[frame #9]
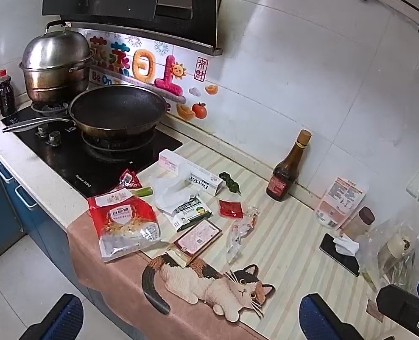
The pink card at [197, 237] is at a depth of sixty-one centimetres.
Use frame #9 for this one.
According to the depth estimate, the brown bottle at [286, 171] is seventy-five centimetres from the camera.
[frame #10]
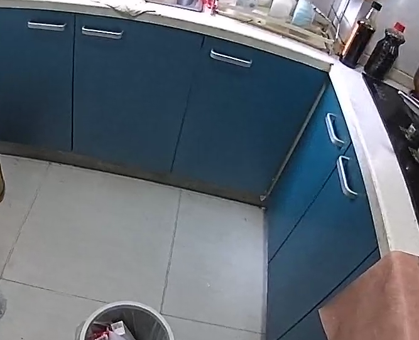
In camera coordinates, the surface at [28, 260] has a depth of one hundred twenty-four centimetres.
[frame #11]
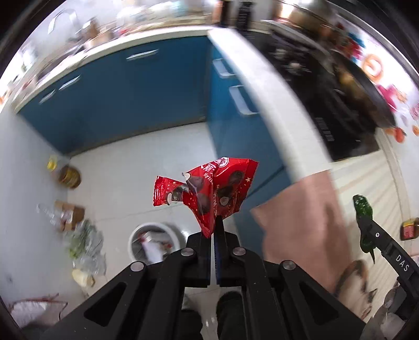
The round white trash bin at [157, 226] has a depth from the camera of seventy-two centimetres.
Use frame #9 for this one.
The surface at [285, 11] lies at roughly fifty-nine centimetres from the camera.
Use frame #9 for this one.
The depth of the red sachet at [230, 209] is seventy-one centimetres.
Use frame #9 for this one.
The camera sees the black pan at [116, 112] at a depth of eighty-three centimetres.
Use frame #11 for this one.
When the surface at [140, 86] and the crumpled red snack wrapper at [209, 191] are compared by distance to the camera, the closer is the crumpled red snack wrapper at [209, 191].
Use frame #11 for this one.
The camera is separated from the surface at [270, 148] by thirty-six centimetres.
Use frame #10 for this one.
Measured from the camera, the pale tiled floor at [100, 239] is one hundred thirty-eight centimetres away.
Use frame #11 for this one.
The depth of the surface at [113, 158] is one hundred seven centimetres.
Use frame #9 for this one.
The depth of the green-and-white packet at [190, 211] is sixty-six centimetres.
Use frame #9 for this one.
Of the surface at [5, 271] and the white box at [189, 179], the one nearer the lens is the white box at [189, 179].
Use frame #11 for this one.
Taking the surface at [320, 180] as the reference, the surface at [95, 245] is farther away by fifty-two centimetres.
